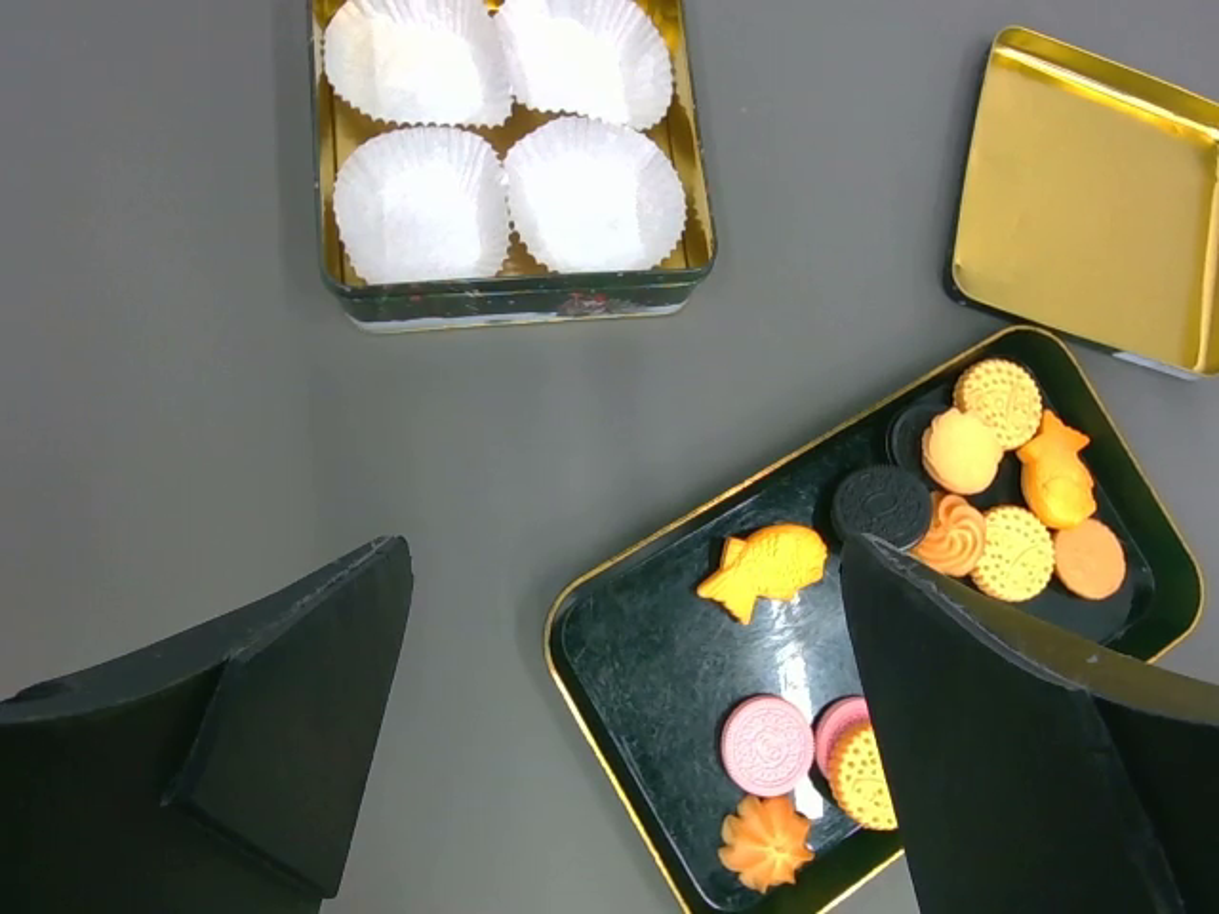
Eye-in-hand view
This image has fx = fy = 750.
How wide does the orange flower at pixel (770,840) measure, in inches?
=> Probably around 1.5in.
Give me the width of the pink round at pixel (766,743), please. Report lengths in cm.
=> I'd put it at 4.4cm.
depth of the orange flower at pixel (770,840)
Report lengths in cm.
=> Around 33.2cm.
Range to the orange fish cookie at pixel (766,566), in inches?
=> 13.7in.
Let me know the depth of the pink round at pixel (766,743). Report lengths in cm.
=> Roughly 34.3cm.
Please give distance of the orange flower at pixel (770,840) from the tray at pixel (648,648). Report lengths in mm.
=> The distance is about 100mm.
